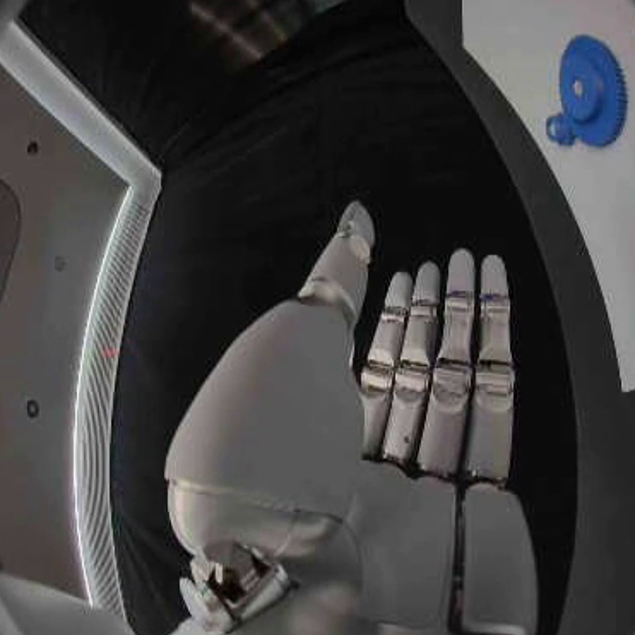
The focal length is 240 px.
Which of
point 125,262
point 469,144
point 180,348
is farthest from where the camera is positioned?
point 125,262

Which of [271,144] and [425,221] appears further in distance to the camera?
[271,144]

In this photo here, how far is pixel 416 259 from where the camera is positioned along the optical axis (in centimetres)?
63.1

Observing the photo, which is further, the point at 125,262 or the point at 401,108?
the point at 125,262

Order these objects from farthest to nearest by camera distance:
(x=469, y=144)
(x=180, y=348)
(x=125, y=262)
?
(x=125, y=262) > (x=180, y=348) > (x=469, y=144)

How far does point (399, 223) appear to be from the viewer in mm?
682

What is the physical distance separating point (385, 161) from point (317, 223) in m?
0.314

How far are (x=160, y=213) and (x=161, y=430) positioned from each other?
1.184 meters

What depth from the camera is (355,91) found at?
0.913 metres

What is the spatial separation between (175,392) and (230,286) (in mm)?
454

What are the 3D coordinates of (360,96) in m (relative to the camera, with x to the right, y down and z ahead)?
(0.187, -0.825, 0.891)

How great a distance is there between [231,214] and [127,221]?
102.6 centimetres

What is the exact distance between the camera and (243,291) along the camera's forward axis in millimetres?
859

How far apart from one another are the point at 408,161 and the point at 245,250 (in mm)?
679

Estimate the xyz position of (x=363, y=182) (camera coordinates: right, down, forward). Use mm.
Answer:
(161, -389, 770)

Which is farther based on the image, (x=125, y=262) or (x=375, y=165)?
(x=125, y=262)

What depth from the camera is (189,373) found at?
2.903ft

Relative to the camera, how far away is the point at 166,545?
2.394ft

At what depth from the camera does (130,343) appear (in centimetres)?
115.9

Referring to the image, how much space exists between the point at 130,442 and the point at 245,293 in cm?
98.5

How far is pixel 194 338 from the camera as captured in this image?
91.7 cm

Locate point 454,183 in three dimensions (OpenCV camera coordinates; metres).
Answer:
(0.445, -0.356, 0.637)

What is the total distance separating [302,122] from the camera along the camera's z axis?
99.0 centimetres
